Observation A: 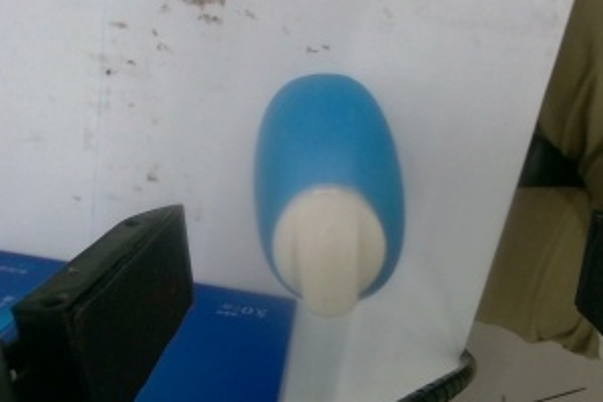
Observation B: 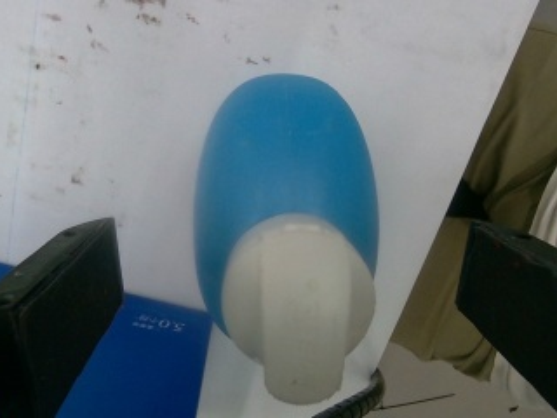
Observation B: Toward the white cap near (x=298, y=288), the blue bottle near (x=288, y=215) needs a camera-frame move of 0.0 cm right, 1.3 cm down and 1.5 cm back.
